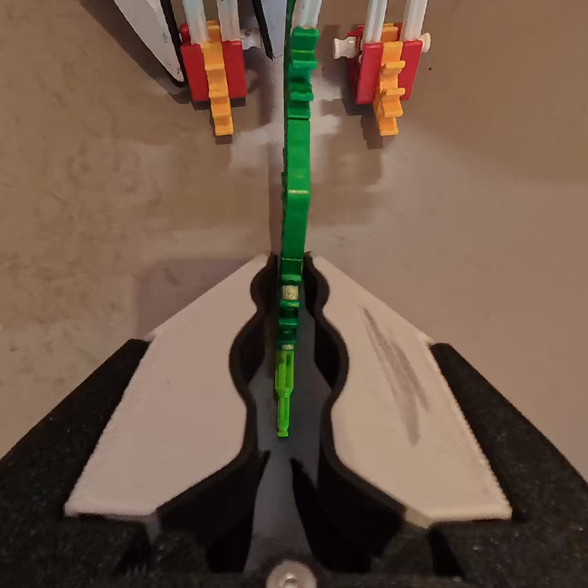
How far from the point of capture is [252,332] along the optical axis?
10.0cm

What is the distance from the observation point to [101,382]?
0.085 meters

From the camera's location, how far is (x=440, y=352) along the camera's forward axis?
93mm

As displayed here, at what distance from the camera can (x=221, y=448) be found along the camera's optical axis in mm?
72

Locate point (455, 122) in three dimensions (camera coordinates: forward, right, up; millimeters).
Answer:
(174, 63, 66)

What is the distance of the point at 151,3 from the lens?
13.5 centimetres

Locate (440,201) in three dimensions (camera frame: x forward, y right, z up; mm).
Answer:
(167, 55, 35)

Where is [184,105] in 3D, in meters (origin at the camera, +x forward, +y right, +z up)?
(0.168, -0.041, 0.071)

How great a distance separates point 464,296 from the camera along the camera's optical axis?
0.529ft

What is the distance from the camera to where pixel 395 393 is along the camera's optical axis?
0.082 meters

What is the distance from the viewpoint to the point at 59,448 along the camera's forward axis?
7.2cm

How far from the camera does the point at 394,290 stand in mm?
160
